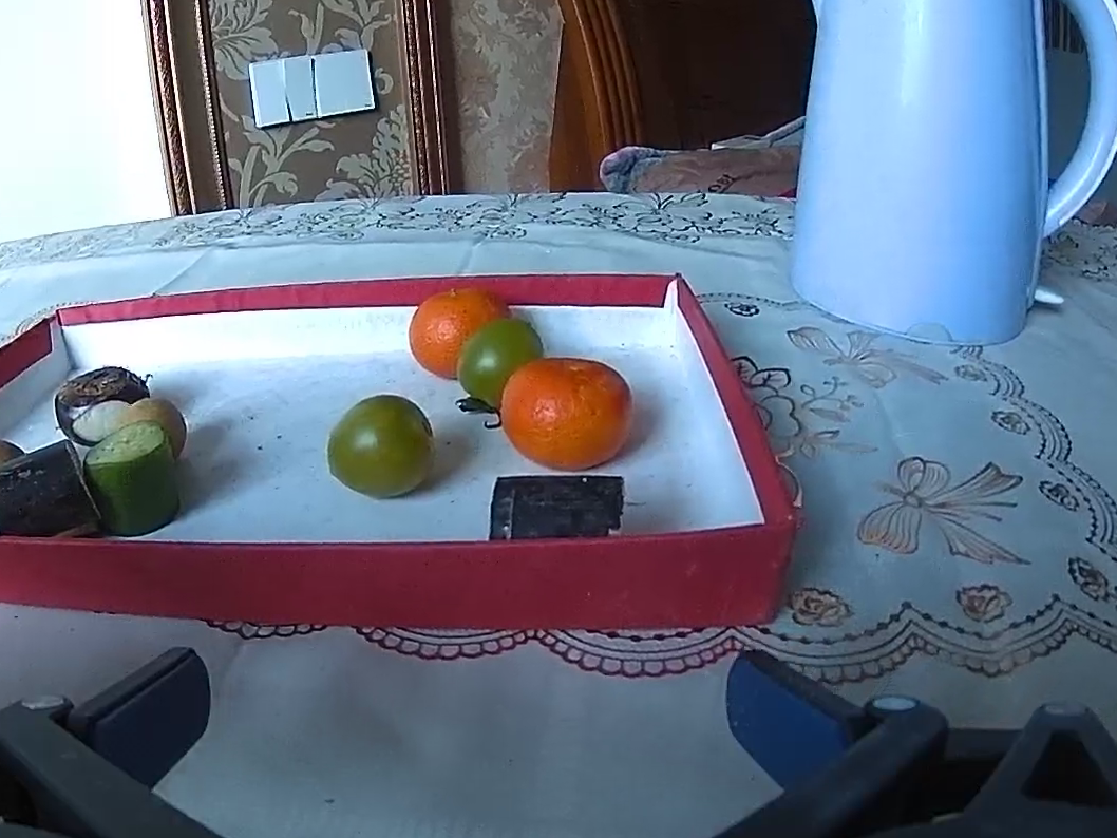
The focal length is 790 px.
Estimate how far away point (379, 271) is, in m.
0.482
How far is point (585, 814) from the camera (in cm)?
15.5
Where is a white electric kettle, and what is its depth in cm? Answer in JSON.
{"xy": [927, 207], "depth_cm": 33.4}
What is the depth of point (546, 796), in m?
0.160
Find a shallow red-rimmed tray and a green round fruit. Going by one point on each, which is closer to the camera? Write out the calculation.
Shallow red-rimmed tray: at (693, 545), depth ≈ 18.3 cm
Green round fruit: at (505, 345), depth ≈ 28.9 cm
Comparison: 18.3 < 28.9
Answer: shallow red-rimmed tray
